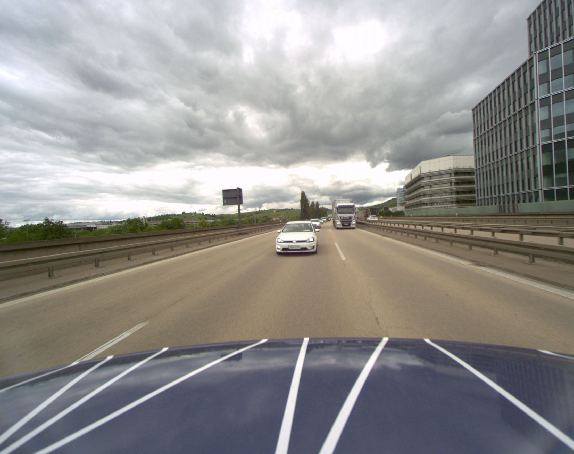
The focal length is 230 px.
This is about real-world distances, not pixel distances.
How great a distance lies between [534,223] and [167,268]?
31.6m

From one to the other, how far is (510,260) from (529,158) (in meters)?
56.5

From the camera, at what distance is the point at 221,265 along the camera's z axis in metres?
9.26

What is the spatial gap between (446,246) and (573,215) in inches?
718

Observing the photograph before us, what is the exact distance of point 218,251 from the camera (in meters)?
13.2

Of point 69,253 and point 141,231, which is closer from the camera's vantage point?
point 69,253

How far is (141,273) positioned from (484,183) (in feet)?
255

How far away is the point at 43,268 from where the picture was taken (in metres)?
6.79

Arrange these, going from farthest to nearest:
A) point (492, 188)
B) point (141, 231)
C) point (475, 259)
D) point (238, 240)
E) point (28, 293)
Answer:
point (141, 231) > point (492, 188) > point (238, 240) > point (475, 259) > point (28, 293)

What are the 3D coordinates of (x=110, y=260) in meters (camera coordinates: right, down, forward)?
(-5.99, 1.13, 8.66)

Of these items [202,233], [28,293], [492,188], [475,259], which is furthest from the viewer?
[492,188]

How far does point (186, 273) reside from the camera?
322 inches

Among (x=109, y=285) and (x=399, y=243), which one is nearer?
(x=109, y=285)

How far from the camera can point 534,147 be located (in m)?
40.8

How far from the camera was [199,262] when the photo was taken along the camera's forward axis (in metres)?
10.2

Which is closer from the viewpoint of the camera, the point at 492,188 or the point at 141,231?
the point at 492,188

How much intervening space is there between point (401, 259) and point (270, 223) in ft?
95.6

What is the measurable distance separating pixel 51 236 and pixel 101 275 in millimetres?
100526

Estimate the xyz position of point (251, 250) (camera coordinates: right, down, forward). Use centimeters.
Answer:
(-187, 128, 1311)

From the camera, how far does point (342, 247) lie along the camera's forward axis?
12958 mm

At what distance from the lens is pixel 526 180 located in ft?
141

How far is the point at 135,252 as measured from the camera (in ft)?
31.9

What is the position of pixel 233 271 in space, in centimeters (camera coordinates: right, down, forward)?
(-173, 147, 798)
